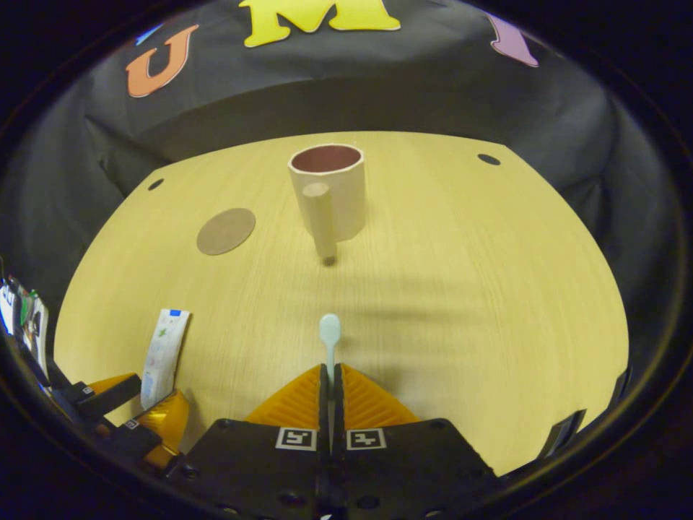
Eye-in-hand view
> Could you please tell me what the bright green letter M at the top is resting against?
The M is actually yellow; it's against black fabric.
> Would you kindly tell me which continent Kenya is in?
Africa.
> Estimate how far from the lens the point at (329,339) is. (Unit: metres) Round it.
0.14
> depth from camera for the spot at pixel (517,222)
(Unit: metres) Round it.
0.27
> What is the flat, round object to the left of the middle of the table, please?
A brown disc, perhaps a coaster.
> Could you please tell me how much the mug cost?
Sorry, the photo can't show that.
